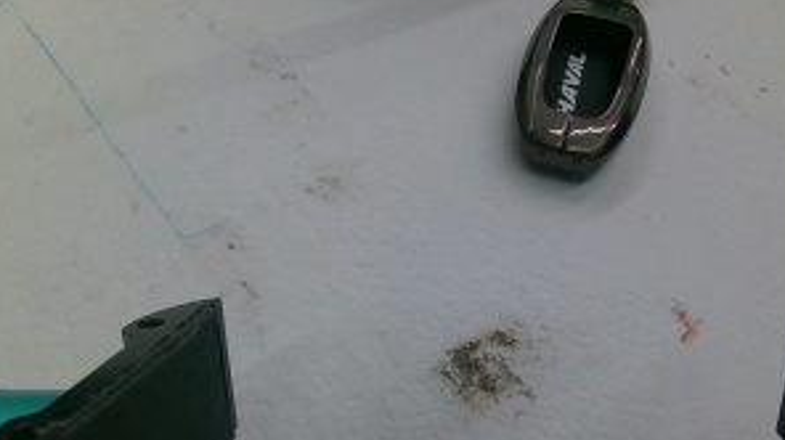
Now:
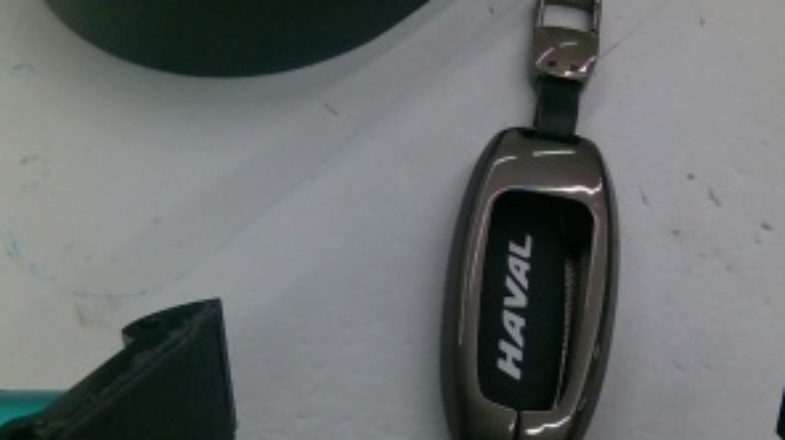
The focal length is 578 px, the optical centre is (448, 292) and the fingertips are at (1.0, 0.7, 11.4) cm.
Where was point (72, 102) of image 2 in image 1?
out of view
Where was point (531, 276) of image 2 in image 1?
[584, 73]
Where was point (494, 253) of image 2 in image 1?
[558, 54]
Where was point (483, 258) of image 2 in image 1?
[552, 44]
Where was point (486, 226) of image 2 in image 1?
[555, 31]
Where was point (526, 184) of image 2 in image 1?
[584, 11]
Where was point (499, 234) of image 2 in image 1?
[563, 46]
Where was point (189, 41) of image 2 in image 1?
out of view
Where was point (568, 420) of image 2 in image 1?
[608, 131]
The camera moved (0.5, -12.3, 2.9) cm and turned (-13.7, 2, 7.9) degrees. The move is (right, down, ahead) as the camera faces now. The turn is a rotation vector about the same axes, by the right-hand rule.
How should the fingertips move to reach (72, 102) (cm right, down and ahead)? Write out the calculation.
In image 1: out of view, so can't triangulate
Depth by eye ≈ 17.4 cm
Right of the camera = (x − centre x) × depth / focal length = (72 − 448) × 17.4 / 578 = -11.3 cm
Down from the camera = (y − centre y) × depth / focal length = (102 − 292) × 17.4 / 578 = -5.7 cm
From the fingertips = (right, down, depth) − fingertips = (-11.3, -5.7, 17.4) − (1.0, 0.7, 11.4) = (-12.3, -6.4, 6.0) cm
Between the fingers? no
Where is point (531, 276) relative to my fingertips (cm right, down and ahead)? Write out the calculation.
In image 1: (584, 73)
Lens distortion: small
Without the rotation = (584, 73) rotated by (13.7, -2, -7.9) degrees = (534, -120)
Disparity in y = -120 − 276 = -396 px
Pixels from centre = -120 − 292 = -412 px
Depth = (focal length × move down − pixels from centre × move ahead) / disparity = (578 × (-12.3) − (-412) × 2.9) / (-396) = (-7109.4 − (-1194.8)) / (-396) = -5914.6 / (-396) = 14.9 cm
Right of the camera = (x − centre x) × depth / focal length = (531 − 448) × 14.9 / 578 = 2.1 cm
Down from the camera = (y − centre y) × depth / focal length = (276 − 292) × 14.9 / 578 = -0.4 cm
From the fingertips = (right, down, depth) − fingertips = (2.1, -0.4, 14.9) − (1.0, 0.7, 11.4) = (1.1, -1.1, 3.5) cm
Between the fingers? no
